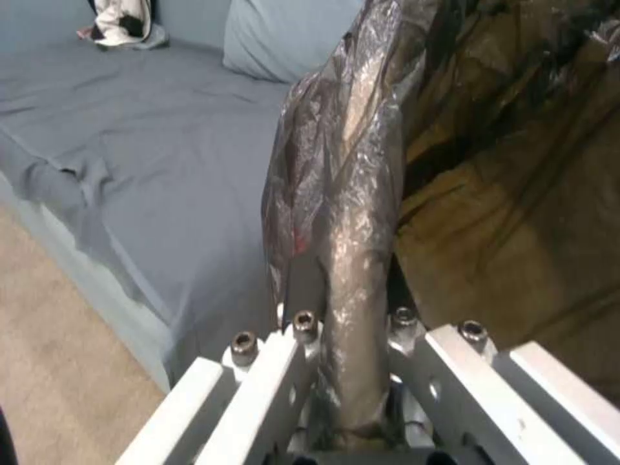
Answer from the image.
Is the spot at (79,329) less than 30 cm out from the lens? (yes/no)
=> no
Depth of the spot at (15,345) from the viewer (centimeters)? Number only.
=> 62.8
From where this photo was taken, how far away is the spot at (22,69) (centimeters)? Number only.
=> 86.9
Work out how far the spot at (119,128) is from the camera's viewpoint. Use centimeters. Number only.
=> 60.9
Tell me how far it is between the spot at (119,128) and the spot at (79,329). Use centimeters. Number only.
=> 33.4
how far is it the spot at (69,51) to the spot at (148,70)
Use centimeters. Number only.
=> 36.2
